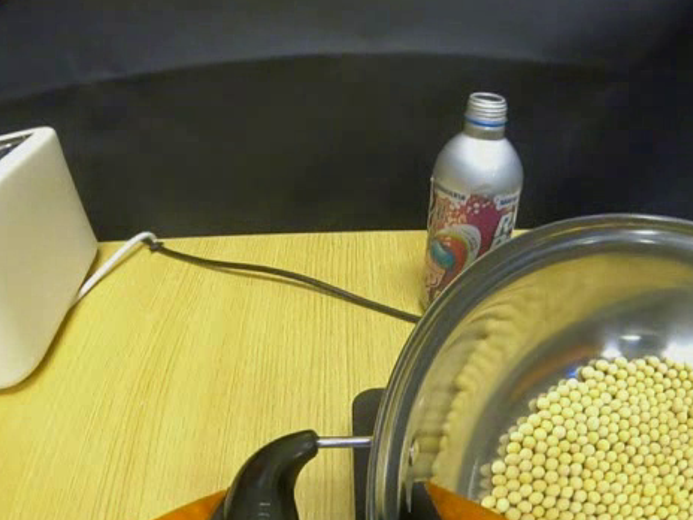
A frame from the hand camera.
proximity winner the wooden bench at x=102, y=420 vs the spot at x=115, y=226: wooden bench at x=102, y=420
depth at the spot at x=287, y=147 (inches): 22.2
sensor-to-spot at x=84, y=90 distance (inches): 19.5
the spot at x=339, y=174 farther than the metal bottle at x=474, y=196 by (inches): 12.1
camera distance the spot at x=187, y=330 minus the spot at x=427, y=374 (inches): 8.1
